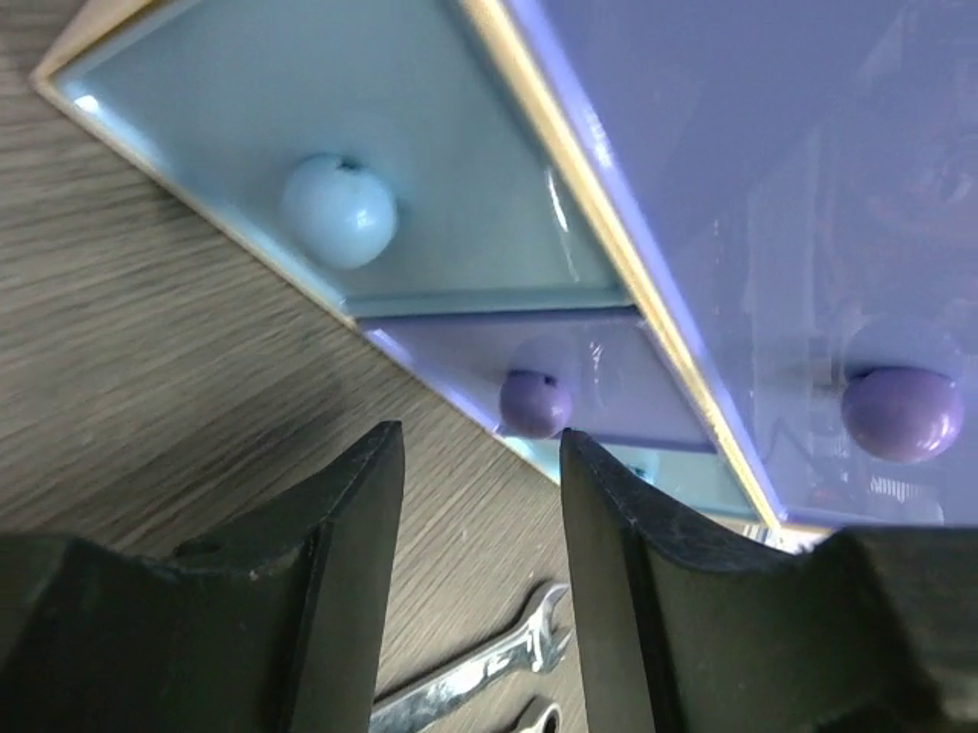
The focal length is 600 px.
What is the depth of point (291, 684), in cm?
6.9
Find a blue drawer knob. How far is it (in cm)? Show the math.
Pixel: (535, 403)
Opposite edges: (500, 404), (570, 404)
Apparent span = 570 - 500 = 70 px
Real span ~ 1.8 cm
Distance from the camera = focal length * real span / apparent span = 600 * 1.8 / 70 = 15.4 cm
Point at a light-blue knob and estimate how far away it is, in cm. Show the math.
Pixel: (338, 211)
Opposite edges: (297, 167), (381, 251)
Apparent span = sqrt((381 - 297)**2 + (251 - 167)**2) = 119 px
Real span ~ 1.9 cm
Distance from the camera = focal length * real span / apparent span = 600 * 1.9 / 119 = 9.6 cm
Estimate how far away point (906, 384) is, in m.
0.10
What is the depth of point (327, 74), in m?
0.08
